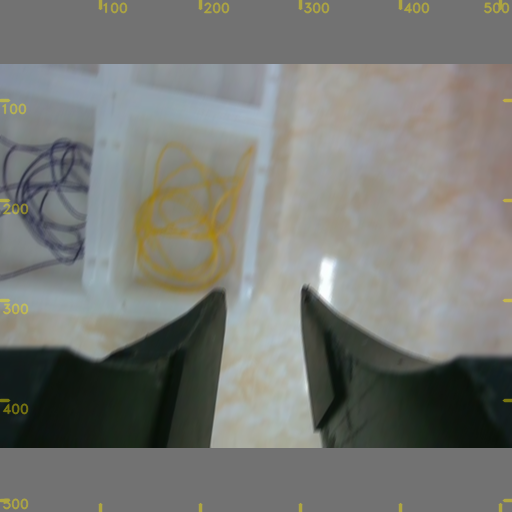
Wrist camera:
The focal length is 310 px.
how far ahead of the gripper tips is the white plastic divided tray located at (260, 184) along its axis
About 12.6 centimetres.
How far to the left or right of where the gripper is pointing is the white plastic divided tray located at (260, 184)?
0.2 centimetres to the left.
